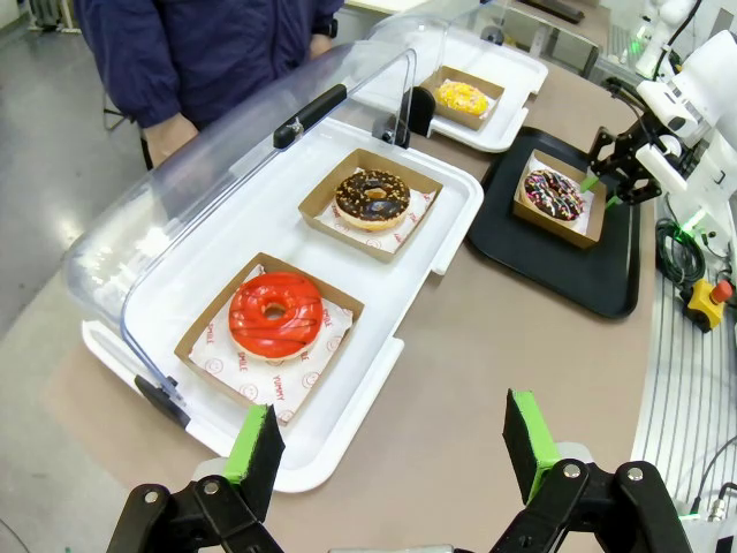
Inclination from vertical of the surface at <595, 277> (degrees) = 89
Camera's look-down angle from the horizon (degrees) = 55
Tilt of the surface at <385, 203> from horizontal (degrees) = 3
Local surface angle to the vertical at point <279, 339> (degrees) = 67
